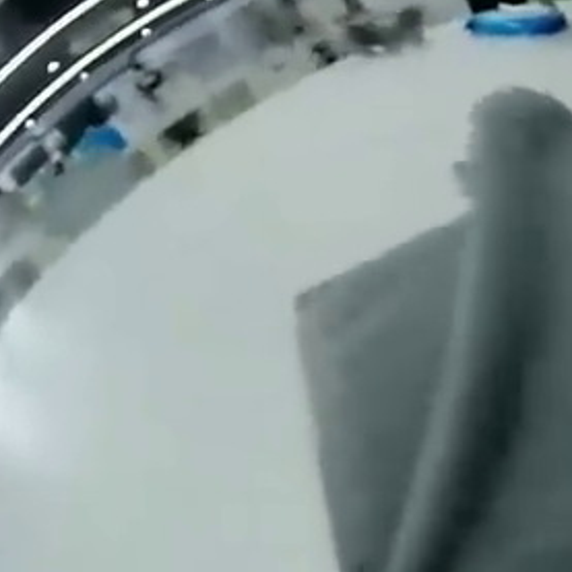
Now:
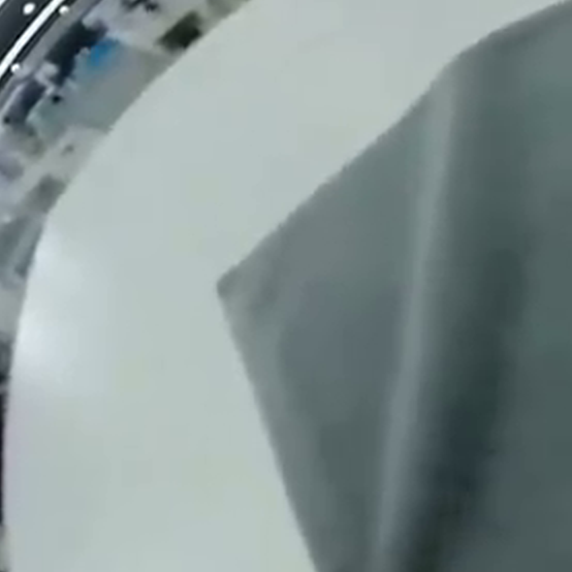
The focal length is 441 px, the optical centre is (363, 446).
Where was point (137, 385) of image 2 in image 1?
[22, 547]
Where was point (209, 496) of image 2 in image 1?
out of view
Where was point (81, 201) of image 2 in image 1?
[33, 310]
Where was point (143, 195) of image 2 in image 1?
[65, 337]
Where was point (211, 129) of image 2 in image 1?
[125, 279]
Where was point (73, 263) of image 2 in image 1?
[10, 384]
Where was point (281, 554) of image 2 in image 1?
out of view
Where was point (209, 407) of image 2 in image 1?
out of view
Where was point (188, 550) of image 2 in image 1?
out of view
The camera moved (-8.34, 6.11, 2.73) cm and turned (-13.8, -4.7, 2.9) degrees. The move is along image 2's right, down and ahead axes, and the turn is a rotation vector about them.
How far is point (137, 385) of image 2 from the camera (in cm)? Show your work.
Same point in image 1: (22, 547)
Lens distortion: too large to triangulate
Depth by eye ≈ 24.6 cm
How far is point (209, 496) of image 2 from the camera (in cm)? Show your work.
Same point in image 1: out of view, so can't triangulate
Depth by eye ≈ 18.8 cm
